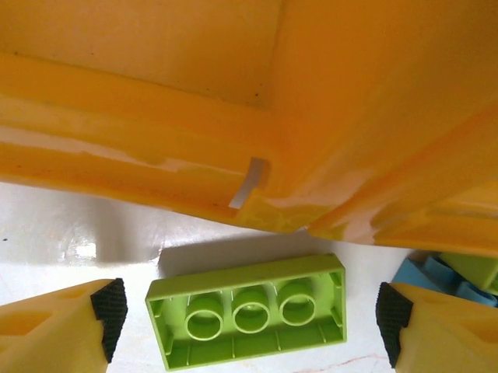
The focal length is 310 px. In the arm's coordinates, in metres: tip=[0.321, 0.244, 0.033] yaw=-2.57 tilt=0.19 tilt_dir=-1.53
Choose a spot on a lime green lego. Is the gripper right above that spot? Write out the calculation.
Lime green lego: at (282, 306)
Where the gripper would land: (249, 280)
Offset right in the image ≈ 0.011 m
Offset up in the image ≈ -0.008 m
Image right, in the arm's axes = (cos(yaw), sin(yaw)) = (cos(-2.57), sin(-2.57)) = (-0.841, -0.541)
Image up, in the arm's axes = (-sin(yaw), cos(yaw)) = (0.541, -0.841)
Move = offset right × image right + offset up × image up = 0.011 × (-0.841, -0.541) + (-0.008) × (0.541, -0.841) = (-0.014, 0.001) m
Target = tip + move = (0.321, 0.244) + (-0.014, 0.001) = (0.307, 0.245) m
Distance to move = √((-0.014)² + 0.001²) = 0.014 m
Lined up (within 0.02 m)? 0.014 < 0.02, so yes
